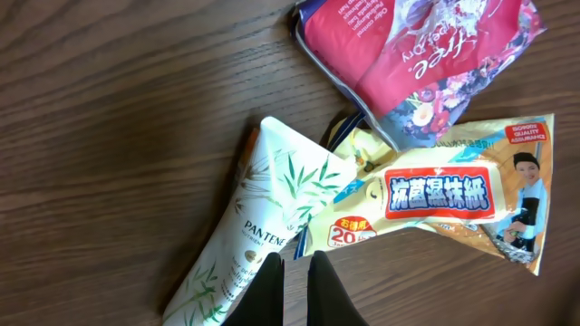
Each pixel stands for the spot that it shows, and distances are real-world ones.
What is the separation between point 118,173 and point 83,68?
0.077 m

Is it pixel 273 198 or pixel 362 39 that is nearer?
pixel 362 39

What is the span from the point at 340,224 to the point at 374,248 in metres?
0.084

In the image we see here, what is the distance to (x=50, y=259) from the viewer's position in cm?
22.9

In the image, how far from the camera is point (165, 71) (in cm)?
21.1

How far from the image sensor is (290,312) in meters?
0.296

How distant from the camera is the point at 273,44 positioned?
0.222 metres

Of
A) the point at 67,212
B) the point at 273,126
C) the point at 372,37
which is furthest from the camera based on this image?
the point at 67,212

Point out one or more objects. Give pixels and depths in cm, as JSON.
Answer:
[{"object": "white tube", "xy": [258, 208], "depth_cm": 20.2}]

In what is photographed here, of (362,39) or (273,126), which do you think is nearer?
(362,39)

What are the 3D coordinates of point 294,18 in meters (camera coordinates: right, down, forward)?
(0.003, -0.108, 0.219)

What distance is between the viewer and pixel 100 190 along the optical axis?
0.223m

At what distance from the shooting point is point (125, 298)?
252mm

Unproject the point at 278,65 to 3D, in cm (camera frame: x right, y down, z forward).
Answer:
(-1.0, -7.6, 22.7)

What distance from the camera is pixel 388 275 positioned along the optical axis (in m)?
0.311

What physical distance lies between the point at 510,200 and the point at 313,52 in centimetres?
19.6

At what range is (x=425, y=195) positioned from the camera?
0.238 metres

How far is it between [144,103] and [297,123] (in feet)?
0.382
